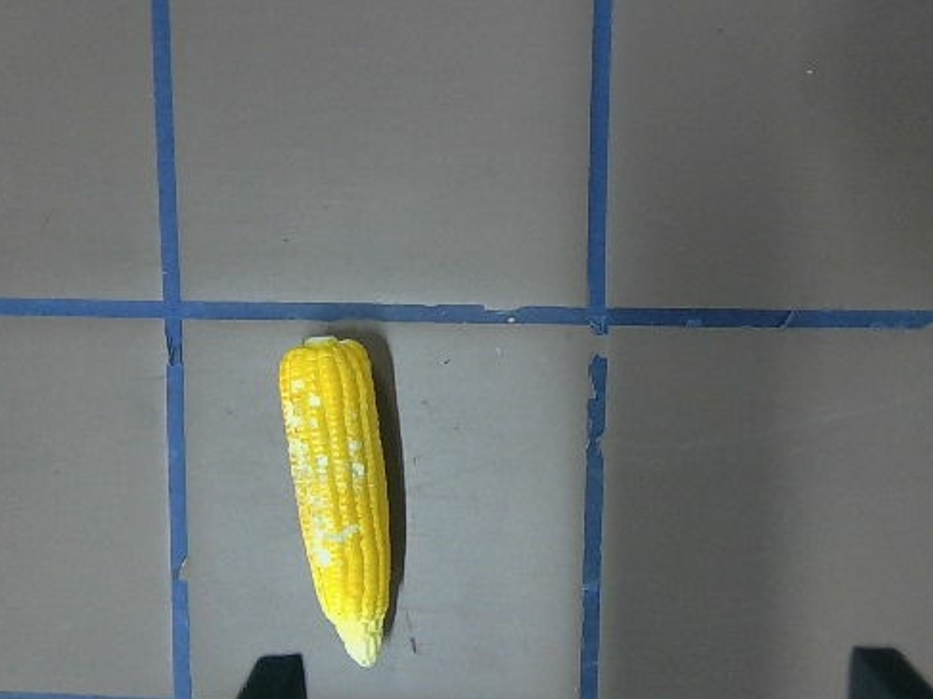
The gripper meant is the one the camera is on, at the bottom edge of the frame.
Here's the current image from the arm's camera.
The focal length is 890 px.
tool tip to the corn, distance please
31.0 centimeters
